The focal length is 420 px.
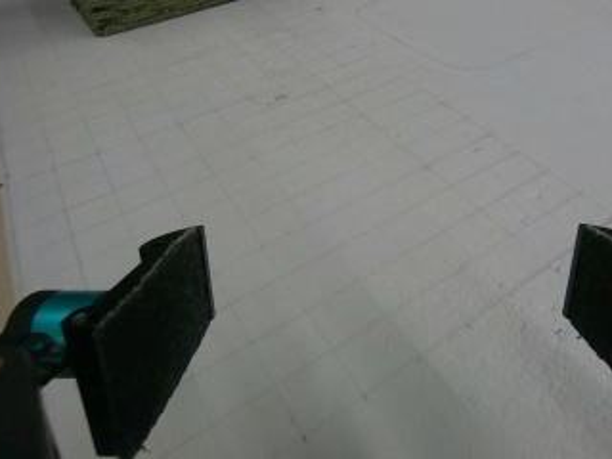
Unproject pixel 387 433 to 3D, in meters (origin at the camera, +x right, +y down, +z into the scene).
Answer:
(0.026, 0.065, 0.130)

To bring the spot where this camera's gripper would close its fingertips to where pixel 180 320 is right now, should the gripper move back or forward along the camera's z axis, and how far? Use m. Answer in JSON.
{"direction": "back", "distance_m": 0.023}

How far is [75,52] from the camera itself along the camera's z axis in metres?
0.34

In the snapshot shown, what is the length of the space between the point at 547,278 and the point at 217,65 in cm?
25.8

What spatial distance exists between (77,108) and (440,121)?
0.761ft

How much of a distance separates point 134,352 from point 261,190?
14.8cm

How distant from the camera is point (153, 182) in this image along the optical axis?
225 millimetres

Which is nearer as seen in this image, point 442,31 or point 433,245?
point 433,245

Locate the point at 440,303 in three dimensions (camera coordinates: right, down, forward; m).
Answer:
(0.053, 0.029, 0.159)

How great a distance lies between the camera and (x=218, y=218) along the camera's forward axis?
0.664 ft

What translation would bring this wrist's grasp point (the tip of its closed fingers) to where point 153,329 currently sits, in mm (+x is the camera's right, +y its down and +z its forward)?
(-46, 12, -34)

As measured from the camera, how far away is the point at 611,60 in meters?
0.27

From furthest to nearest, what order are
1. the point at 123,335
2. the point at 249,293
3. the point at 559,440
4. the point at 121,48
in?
the point at 121,48 > the point at 249,293 > the point at 559,440 > the point at 123,335

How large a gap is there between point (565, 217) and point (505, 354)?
0.261 feet

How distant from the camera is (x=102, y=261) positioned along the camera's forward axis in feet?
0.63

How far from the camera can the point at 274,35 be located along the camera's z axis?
1.094 ft

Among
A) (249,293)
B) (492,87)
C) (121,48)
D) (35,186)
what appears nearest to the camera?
(249,293)

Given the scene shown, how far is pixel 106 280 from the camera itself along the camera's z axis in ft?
0.61

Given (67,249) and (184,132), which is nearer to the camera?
(67,249)

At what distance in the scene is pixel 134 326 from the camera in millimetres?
71

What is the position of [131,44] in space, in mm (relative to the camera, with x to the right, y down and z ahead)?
(-138, -147, 343)

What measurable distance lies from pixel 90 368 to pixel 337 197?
0.500 ft

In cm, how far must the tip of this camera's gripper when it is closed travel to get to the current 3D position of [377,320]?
5.5

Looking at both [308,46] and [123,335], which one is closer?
[123,335]

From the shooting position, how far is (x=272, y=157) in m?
0.23

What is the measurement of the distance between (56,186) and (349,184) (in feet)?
0.51

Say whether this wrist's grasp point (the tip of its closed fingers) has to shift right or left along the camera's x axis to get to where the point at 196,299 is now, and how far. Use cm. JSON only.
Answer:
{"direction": "left", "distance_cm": 4.4}
